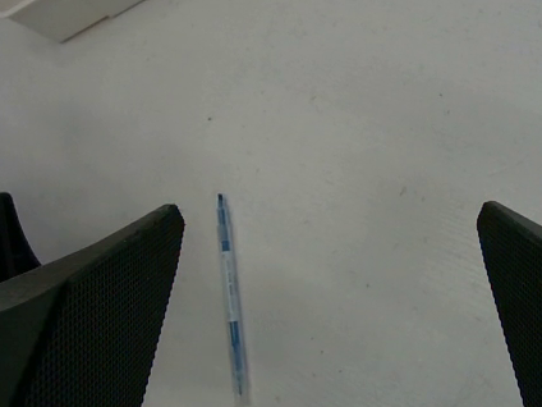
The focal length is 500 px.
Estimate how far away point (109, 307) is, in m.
0.101
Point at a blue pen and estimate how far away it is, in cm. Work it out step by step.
Position in the image: (224, 219)
Endpoints: (220, 195), (243, 404)
Span in the image = √((243 − 220)² + (404 − 195)²) = 210 px
True span ≈ 14.4 cm
Distance from the camera = focal length × true span ÷ span in the image = 500 × 14.4 ÷ 210 = 34.3 cm
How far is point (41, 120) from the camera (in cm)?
45.0
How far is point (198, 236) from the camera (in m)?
0.374
